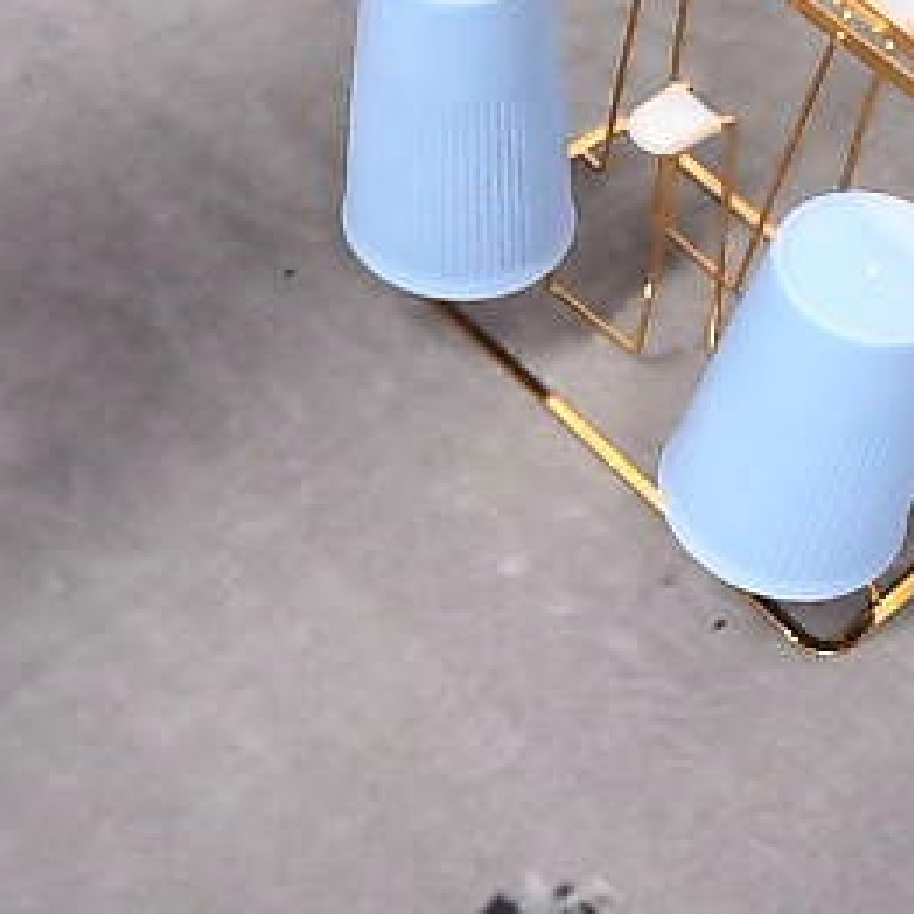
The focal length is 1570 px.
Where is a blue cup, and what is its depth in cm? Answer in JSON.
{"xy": [460, 176], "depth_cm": 49.0}
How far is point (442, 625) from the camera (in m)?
0.526
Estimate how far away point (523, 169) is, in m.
0.497
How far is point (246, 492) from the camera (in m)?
0.545
